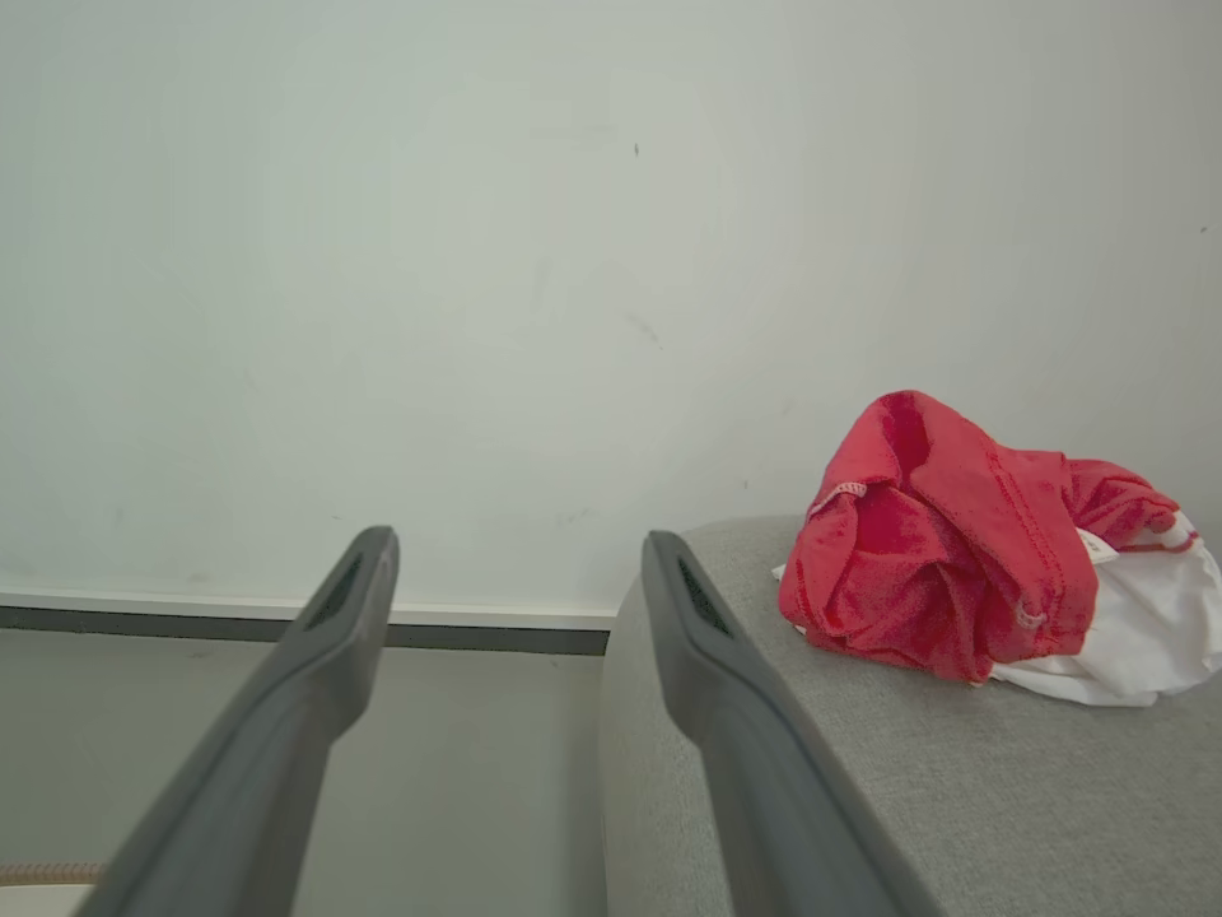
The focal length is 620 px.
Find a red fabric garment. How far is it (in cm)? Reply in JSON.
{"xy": [940, 575], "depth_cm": 27.3}
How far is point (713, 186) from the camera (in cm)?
56.4
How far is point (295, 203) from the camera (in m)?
0.593
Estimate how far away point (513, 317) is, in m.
0.631
